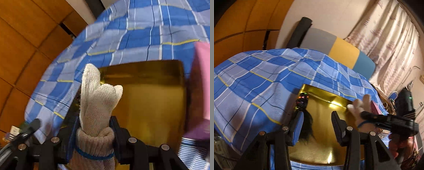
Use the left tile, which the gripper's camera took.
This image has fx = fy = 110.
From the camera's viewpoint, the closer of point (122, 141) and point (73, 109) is point (122, 141).
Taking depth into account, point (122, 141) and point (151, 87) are two hundred four millimetres apart.
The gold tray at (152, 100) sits two hundred thirty-two millimetres from the camera.
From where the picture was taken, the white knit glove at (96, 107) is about one hundred millimetres away.
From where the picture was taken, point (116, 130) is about eighty-eight millimetres away.
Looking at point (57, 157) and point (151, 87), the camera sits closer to point (57, 157).
